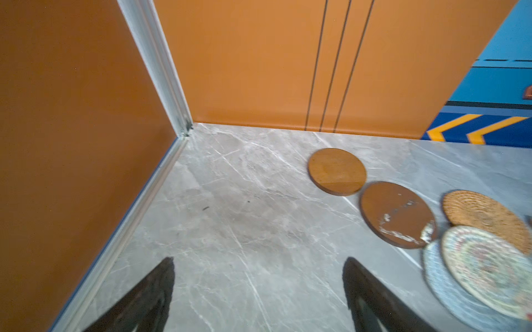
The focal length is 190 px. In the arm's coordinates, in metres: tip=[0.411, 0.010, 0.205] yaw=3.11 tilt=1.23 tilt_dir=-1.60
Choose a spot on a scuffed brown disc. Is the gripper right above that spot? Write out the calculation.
Scuffed brown disc: at (398, 215)
Going straight down, the gripper lands at: (258, 320)
Gap right in the image ≈ 0.226 m
Gap up in the image ≈ 0.122 m
Image right, in the arm's axes = (cos(yaw), sin(yaw)) = (cos(3.11), sin(3.11)) = (-1.000, 0.032)
Image up, in the arm's axes = (-sin(yaw), cos(yaw)) = (-0.032, -1.000)
Move = gap right × image right + gap up × image up = 0.226 × (-1.000, 0.032) + 0.122 × (-0.032, -1.000) = (-0.230, -0.115) m
New position = tip + move = (0.411, 0.010) + (-0.230, -0.115) = (0.181, -0.105) m
Distance to move = √((-0.230)² + (-0.115)²) = 0.257 m
Lined up (within 0.02 m)? 0.257 ≥ 0.02, so no
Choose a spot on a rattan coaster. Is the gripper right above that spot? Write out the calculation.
Rattan coaster: at (470, 209)
Going straight down, the gripper lands at: (258, 320)
Gap right in the image ≈ 0.351 m
Gap up in the image ≈ 0.131 m
Image right, in the arm's axes = (cos(yaw), sin(yaw)) = (cos(3.11), sin(3.11)) = (-1.000, 0.032)
Image up, in the arm's axes = (-sin(yaw), cos(yaw)) = (-0.032, -1.000)
Move = gap right × image right + gap up × image up = 0.351 × (-1.000, 0.032) + 0.131 × (-0.032, -1.000) = (-0.355, -0.120) m
New position = tip + move = (0.411, 0.010) + (-0.355, -0.120) = (0.056, -0.110) m
Distance to move = √((-0.355)² + (-0.120)²) = 0.375 m
Lined up (within 0.02 m)? 0.375 ≥ 0.02, so no
